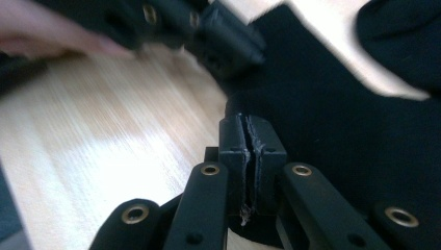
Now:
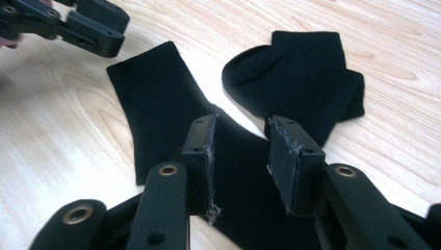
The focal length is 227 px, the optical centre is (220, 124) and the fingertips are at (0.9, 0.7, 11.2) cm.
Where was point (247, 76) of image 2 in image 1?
[396, 26]
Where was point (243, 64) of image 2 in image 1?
[389, 9]
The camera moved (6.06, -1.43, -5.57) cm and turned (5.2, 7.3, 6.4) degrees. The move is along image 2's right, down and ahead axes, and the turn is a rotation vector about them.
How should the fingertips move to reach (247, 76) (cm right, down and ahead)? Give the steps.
In image 1: (396, 26)
Lens distortion: small
Corrected for the turn = (396, 26) rotated by (-5.2, -7.3, -6.4) degrees = (339, 41)
Shift in x = 339 − 247 = 92 px
Pixels from centre = 339 − 220 = 119 px
Depth = (focal length × move right − pixels from centre × move ahead) ÷ shift = (227 × 6.06 − 119 × (-5.57)) ÷ 92 = (1375.62 − (-662.83)) ÷ 92 = 2038.45 ÷ 92 = 22.2 cm
Right of the camera = (x − centre x) × depth ÷ focal length = (247 − 220) × 22.2 ÷ 227 = 2.6 cm
Down from the camera = (y − centre y) × depth ÷ focal length = (76 − 124) × 22.2 ÷ 227 = -4.7 cm
From the fingertips = (right, down, depth) − fingertips = (2.6, -4.7, 22.2) − (0.9, 0.7, 11.2) = (1.7, -5.4, 11.0) cm
Would the fingertips close on that exact spot? no
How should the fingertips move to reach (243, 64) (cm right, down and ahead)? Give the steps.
In image 1: (389, 9)
Lens distortion: small
Corrected for the turn = (389, 9) rotated by (-5.2, -7.3, -6.4) degrees = (331, 27)
Shift in x = 331 − 243 = 88 px
Pixels from centre = 331 − 220 = 111 px
Depth = (focal length × move right − pixels from centre × move ahead) ÷ shift = (227 × 6.06 − 111 × (-5.57)) ÷ 88 = (1375.62 − (-618.27)) ÷ 88 = 1993.89 ÷ 88 = 22.7 cm
Right of the camera = (x − centre x) × depth ÷ focal length = (243 − 220) × 22.7 ÷ 227 = 2.3 cm
Down from the camera = (y − centre y) × depth ÷ focal length = (64 − 124) × 22.7 ÷ 227 = -6.0 cm
From the fingertips = (right, down, depth) − fingertips = (2.3, -6.0, 22.7) − (0.9, 0.7, 11.2) = (1.4, -6.7, 11.5) cm
Would the fingertips close on that exact spot? no
